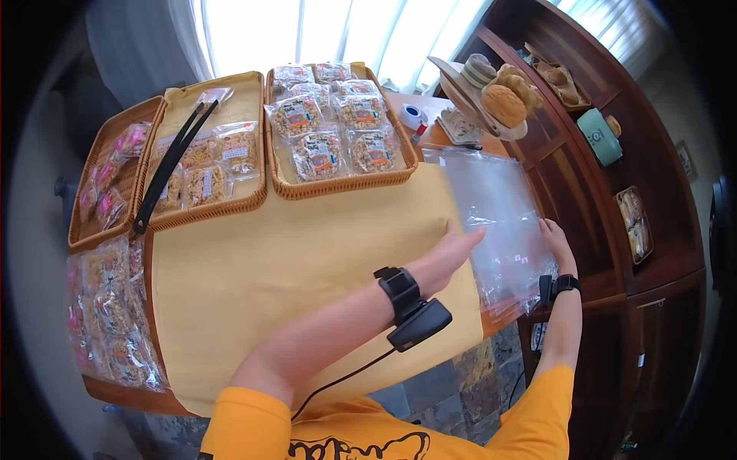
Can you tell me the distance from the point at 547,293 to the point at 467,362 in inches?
37.71

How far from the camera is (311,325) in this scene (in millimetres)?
220

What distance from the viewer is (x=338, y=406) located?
1.090 ft

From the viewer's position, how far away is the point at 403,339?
231mm

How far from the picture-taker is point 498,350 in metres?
1.186

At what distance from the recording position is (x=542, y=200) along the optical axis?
3.984ft

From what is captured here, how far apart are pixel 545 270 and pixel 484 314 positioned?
236 mm

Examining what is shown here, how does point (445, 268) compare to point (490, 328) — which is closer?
point (445, 268)

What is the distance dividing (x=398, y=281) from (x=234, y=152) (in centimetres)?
32.1

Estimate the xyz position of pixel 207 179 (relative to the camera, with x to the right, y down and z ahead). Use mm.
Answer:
(-243, -84, 287)

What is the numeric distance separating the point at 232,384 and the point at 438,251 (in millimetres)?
276

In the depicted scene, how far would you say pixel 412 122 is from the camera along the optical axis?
18.44 inches

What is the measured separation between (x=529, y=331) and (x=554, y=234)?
40.21 inches

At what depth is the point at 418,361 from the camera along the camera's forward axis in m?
0.339

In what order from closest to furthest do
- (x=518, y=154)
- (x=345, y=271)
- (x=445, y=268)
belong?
1. (x=445, y=268)
2. (x=345, y=271)
3. (x=518, y=154)

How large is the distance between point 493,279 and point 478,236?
0.158 meters

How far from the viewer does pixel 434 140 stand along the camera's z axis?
512mm

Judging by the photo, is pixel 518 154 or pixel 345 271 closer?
pixel 345 271

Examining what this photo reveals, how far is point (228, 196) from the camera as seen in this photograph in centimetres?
30.6

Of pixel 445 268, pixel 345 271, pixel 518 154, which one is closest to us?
pixel 445 268

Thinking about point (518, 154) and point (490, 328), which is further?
point (518, 154)

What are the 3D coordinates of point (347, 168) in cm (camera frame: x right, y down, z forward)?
(-3.5, -11.1, 37.9)

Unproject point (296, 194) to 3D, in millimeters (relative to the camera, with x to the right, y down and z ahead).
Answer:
(-111, -62, 347)
